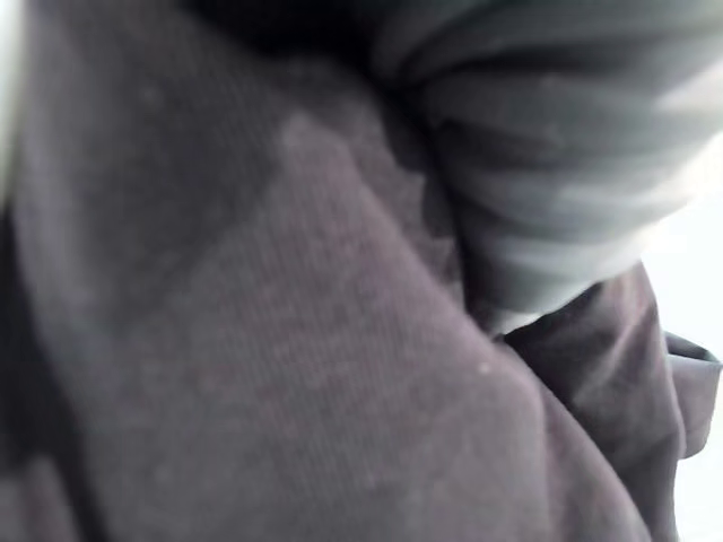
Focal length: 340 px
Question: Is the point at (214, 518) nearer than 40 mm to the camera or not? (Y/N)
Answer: N

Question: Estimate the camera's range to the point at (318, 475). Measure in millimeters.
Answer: 61

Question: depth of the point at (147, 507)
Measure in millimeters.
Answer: 61

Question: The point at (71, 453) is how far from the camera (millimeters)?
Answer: 63

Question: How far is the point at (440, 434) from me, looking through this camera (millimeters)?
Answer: 69

